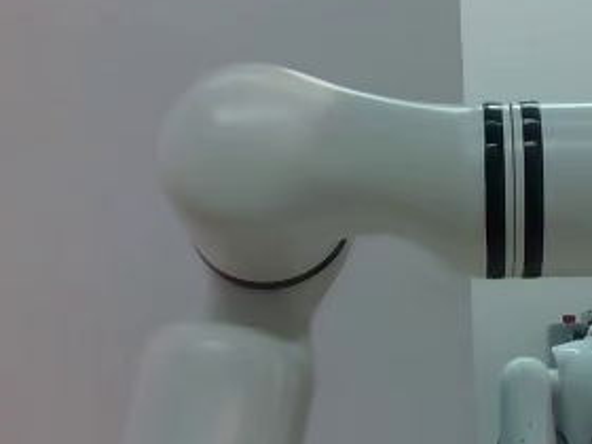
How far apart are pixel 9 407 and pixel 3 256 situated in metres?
0.095

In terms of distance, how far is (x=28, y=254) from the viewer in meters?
0.826

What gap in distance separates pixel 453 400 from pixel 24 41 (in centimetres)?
35.9

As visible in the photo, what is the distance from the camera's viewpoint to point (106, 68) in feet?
2.751

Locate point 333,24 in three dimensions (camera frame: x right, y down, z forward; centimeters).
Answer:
(2.3, -12.4, 81.6)

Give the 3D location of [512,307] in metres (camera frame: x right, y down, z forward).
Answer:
(0.468, 0.185, 2.754)

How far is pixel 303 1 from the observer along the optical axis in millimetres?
822

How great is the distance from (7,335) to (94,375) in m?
0.062

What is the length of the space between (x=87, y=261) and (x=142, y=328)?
56 millimetres

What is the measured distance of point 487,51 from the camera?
285.9 centimetres

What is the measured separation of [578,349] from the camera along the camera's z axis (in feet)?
7.686

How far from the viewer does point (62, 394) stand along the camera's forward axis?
2.643 ft

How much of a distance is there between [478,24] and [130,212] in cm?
216.3

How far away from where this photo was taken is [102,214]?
0.822 m

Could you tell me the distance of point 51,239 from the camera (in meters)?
0.825

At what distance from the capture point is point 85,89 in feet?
2.752

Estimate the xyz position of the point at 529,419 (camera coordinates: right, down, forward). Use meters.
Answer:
(0.423, 0.358, 2.297)

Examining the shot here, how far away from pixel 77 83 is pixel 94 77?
0.038 feet
